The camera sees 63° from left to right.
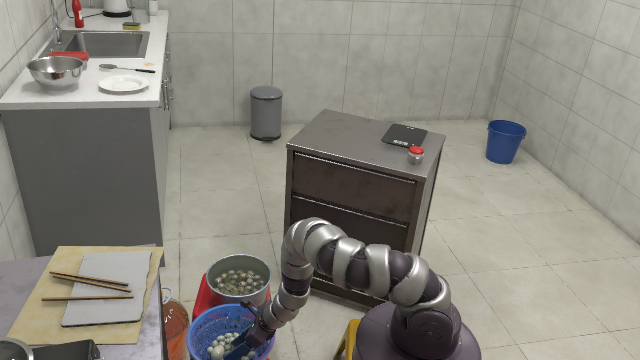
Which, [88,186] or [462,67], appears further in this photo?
[462,67]

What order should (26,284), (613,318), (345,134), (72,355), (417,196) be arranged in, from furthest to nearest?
(613,318) → (345,134) → (417,196) → (26,284) → (72,355)

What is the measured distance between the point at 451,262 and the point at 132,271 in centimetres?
185.8

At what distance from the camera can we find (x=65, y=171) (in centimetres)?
229.6

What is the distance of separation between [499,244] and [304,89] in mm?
1986

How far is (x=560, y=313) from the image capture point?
257.9cm

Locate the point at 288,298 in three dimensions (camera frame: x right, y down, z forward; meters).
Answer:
(-0.090, 0.337, 1.480)

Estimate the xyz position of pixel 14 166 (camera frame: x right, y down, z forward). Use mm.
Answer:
(-1313, -58, 2235)

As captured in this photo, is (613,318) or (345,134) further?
(613,318)

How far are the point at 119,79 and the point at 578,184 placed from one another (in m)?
3.033

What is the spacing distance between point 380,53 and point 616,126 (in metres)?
1.792

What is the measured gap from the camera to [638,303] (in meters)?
2.685

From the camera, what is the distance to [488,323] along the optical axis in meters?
2.484

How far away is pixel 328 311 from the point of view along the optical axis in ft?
8.131

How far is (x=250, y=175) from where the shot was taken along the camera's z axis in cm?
354.5

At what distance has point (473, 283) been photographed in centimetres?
273.1

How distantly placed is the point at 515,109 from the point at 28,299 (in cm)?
386.1

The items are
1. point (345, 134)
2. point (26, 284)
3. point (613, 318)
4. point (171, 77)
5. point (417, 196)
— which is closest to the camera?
point (26, 284)

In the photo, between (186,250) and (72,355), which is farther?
(186,250)

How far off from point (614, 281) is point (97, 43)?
3.227 m

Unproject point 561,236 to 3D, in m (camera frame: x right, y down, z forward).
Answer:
(1.473, 0.345, 3.170)

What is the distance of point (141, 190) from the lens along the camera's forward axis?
242.5 cm

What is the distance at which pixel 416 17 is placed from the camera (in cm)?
410.4
